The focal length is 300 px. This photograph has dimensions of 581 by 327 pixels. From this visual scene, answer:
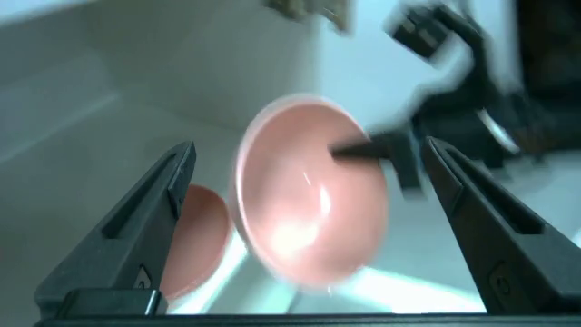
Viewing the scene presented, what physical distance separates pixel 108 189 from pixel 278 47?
0.338 meters

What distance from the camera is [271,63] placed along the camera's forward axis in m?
0.422

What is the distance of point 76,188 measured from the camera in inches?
18.48

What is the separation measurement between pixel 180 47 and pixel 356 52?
293 millimetres

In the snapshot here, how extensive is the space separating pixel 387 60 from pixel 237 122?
27.4cm

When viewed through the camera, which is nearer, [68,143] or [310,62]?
[310,62]

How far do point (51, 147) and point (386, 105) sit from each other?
24.41 inches

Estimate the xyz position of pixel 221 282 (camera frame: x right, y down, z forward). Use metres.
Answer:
(-0.078, 0.130, 0.337)

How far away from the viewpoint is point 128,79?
59.5 centimetres

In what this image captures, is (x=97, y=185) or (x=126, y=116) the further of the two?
(x=126, y=116)

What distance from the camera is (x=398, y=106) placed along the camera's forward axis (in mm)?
395

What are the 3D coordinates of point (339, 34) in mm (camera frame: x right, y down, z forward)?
(60, -163, 361)

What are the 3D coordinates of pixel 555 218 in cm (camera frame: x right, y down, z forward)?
(37.9, 7.2, 42.0)

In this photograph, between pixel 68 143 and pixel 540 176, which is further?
pixel 68 143

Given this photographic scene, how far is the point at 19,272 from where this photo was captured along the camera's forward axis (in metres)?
0.354

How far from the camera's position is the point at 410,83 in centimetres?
37.0

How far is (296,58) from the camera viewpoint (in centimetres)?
40.3

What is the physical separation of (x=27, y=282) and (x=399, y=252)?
1.863ft

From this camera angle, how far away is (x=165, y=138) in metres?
0.564

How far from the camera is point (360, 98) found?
0.404m

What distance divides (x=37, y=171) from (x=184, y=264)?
38.3 centimetres
